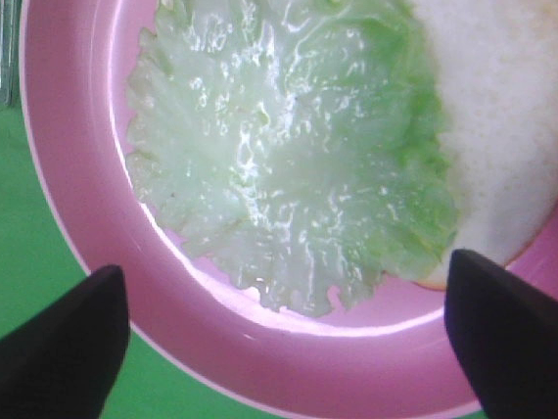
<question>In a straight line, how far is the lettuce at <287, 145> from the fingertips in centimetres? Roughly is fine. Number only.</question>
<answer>5</answer>
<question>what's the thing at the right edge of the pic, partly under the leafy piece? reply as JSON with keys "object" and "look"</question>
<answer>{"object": "unclear, possibly a slice of bread", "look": "pale, flat, with a rounded brownish edge"}</answer>
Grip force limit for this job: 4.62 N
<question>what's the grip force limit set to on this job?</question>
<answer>The grip force limit is 4.62 N.</answer>
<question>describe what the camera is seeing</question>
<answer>A close-up of a frilly green leaf and a pale, flat, rounded piece in a pink dish on a green surface, with two dark blurry gripper tips at the bottom.</answer>
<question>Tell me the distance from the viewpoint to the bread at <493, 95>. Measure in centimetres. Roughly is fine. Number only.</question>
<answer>13</answer>
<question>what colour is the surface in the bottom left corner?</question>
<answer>The surface there is green.</answer>
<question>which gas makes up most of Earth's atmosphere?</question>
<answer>Nitrogen</answer>
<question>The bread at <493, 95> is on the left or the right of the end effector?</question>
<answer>right</answer>
